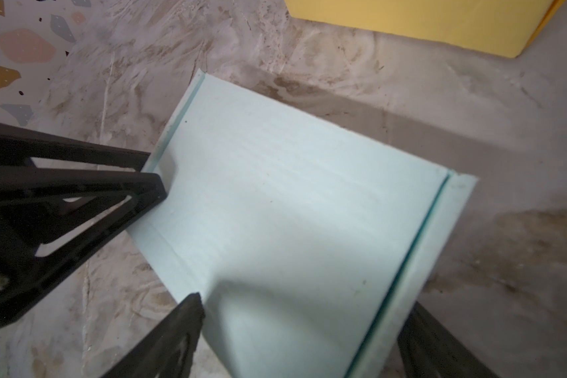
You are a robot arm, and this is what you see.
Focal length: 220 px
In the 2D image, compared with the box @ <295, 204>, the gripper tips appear lower.
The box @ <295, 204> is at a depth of 3.7 inches.
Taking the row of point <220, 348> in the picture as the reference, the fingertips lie above it.
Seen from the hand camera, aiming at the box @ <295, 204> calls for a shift up.
